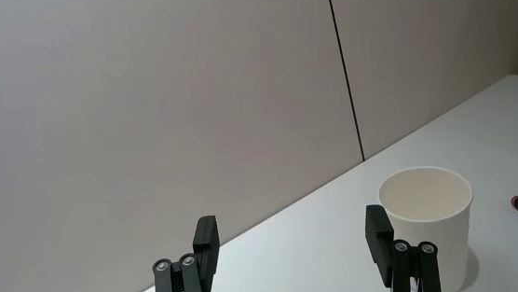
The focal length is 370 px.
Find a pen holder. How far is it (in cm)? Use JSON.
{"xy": [426, 227], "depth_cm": 32.2}
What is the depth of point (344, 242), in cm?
46.8
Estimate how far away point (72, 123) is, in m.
0.408
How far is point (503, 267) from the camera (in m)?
0.379
